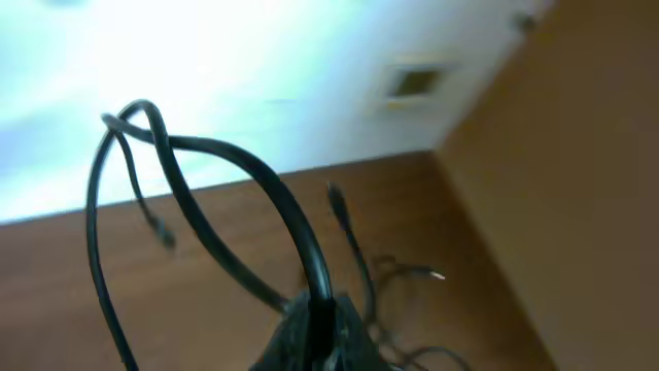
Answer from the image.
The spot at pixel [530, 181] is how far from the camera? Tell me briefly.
Approximately 0.567 m.
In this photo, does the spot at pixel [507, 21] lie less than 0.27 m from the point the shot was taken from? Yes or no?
no
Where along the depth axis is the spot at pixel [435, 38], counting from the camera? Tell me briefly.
The spot at pixel [435, 38] sits about 0.460 m away.
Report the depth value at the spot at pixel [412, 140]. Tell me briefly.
That's 0.689 m.
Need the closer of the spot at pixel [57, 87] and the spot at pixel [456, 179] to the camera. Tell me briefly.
The spot at pixel [57, 87].
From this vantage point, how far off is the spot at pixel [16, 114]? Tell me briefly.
Maybe 0.356 m.
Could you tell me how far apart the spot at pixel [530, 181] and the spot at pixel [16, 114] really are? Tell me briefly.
It comes to 0.717 m.
